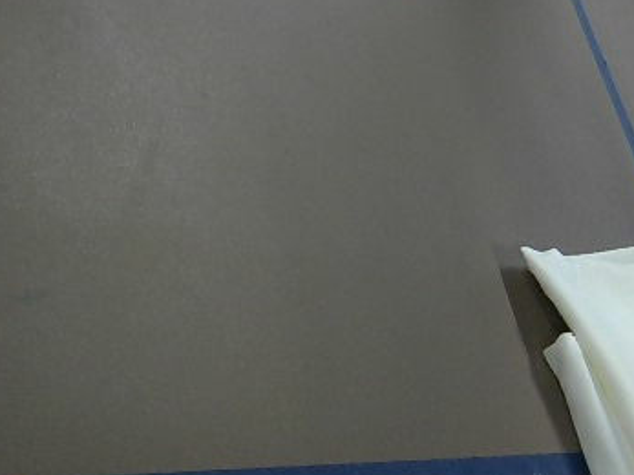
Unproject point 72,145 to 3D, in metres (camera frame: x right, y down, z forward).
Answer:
(-0.084, -0.032, 0.286)

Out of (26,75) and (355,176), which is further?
(355,176)

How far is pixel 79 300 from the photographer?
261mm

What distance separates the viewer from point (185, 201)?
0.304 meters

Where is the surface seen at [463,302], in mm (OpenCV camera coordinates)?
(61, 27, 365)

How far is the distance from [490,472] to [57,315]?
176 millimetres

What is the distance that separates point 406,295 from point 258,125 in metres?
0.091

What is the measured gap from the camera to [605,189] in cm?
47.4

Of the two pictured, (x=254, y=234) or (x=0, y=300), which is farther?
(x=254, y=234)

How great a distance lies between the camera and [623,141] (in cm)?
51.1

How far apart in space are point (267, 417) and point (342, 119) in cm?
14.7

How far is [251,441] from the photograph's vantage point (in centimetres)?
27.5

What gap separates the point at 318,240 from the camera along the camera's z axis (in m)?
0.333

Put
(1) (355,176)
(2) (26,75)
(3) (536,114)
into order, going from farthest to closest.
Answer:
(3) (536,114), (1) (355,176), (2) (26,75)

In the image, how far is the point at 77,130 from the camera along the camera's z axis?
0.290m

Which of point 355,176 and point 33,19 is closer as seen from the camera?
point 33,19

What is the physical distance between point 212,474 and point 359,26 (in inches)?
9.32

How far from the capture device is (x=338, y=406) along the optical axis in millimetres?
302

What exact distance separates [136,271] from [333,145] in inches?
4.70

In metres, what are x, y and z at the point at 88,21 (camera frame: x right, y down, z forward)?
(-0.086, -0.082, 0.315)

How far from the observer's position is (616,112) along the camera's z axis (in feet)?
1.706

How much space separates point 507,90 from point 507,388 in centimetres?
17.7

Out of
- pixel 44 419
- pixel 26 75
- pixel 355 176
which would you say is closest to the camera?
pixel 44 419
